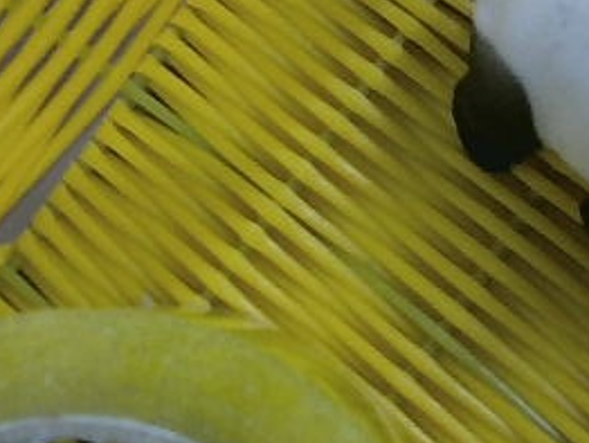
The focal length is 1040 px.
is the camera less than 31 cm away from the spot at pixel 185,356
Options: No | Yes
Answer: Yes
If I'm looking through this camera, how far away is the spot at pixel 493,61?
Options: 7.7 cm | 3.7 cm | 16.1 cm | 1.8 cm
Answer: 16.1 cm
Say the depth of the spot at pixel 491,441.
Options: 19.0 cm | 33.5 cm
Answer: 19.0 cm
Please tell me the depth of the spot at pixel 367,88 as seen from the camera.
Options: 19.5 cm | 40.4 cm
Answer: 19.5 cm
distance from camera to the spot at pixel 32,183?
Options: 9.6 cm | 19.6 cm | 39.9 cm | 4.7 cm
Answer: 19.6 cm
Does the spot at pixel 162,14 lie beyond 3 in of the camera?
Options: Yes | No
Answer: Yes
